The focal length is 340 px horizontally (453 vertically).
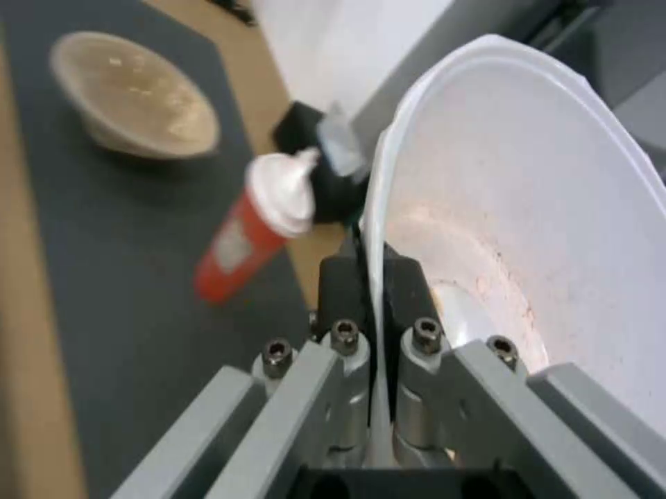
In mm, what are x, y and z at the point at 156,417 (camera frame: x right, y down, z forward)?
(-204, 147, 388)

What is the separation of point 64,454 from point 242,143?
485 millimetres

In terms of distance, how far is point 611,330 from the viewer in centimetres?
19.9

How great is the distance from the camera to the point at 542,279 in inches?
8.56

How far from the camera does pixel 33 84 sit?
1.416 ft

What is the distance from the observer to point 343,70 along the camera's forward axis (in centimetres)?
88.0

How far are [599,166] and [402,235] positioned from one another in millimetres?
115

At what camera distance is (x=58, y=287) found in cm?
36.8

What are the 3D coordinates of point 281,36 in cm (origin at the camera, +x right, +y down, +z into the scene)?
(-15.4, -47.4, 100.1)

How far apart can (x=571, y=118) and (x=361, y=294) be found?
0.530ft

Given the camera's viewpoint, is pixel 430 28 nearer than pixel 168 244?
No

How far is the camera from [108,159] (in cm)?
46.5

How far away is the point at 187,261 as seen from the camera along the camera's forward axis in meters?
0.494

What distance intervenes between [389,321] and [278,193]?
1.038ft

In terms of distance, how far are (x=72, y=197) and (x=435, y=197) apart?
43.7 cm

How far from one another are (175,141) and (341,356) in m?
0.507

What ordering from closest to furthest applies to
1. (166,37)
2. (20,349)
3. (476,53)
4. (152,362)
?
1. (476,53)
2. (20,349)
3. (152,362)
4. (166,37)

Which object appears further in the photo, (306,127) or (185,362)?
(306,127)

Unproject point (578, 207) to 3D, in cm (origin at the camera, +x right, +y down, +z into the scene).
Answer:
(14.7, -1.9, 20.1)

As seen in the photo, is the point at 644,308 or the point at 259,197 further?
the point at 259,197

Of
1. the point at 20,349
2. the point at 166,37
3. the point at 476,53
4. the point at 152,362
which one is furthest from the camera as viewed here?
the point at 166,37

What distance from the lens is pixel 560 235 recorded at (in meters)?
0.209

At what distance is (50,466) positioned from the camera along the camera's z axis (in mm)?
312
